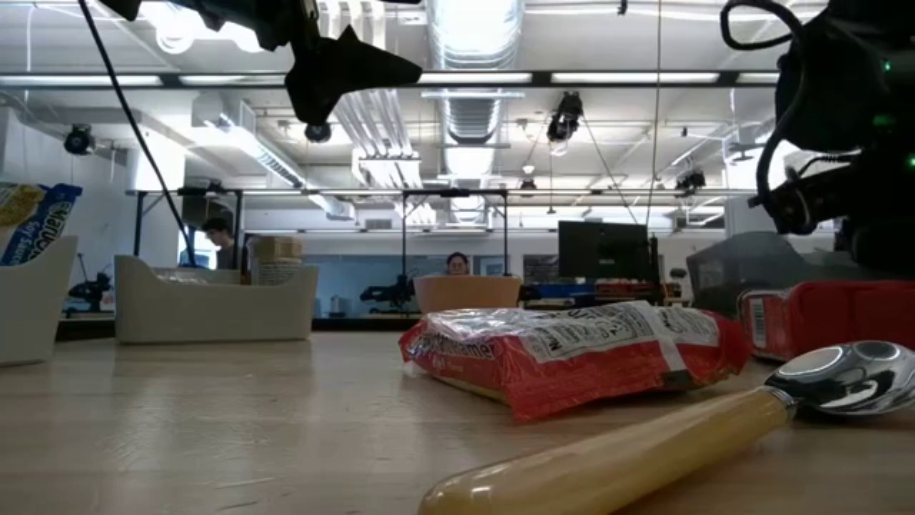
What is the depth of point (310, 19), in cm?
31.3
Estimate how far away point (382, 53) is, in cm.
32.9
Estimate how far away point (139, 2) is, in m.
0.325
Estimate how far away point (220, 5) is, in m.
0.292
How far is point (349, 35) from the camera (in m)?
0.340
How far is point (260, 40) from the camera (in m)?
0.307
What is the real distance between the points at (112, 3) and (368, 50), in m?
0.168
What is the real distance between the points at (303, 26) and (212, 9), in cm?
5.6
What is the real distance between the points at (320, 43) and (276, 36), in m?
0.034
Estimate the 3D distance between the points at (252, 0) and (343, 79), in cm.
6.8
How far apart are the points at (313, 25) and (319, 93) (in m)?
0.044
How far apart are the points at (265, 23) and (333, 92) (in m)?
0.058
